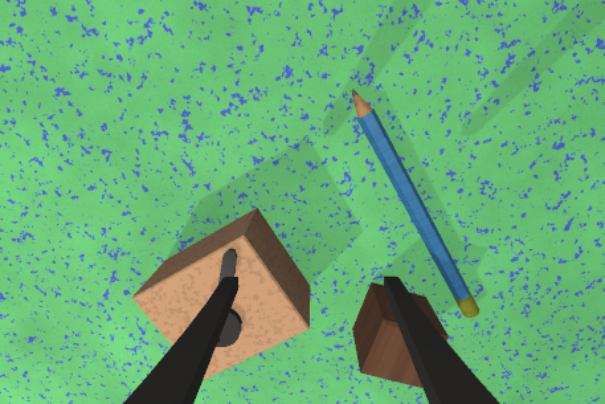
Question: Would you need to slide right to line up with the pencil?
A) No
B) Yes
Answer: B

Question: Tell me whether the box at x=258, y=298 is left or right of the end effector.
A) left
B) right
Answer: A

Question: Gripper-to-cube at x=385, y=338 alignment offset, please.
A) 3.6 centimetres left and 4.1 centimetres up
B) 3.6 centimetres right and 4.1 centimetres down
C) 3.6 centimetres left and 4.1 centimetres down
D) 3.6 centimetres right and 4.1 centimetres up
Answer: B

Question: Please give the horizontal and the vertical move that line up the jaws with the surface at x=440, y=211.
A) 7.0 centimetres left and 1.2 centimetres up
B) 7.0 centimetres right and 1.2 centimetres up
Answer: B

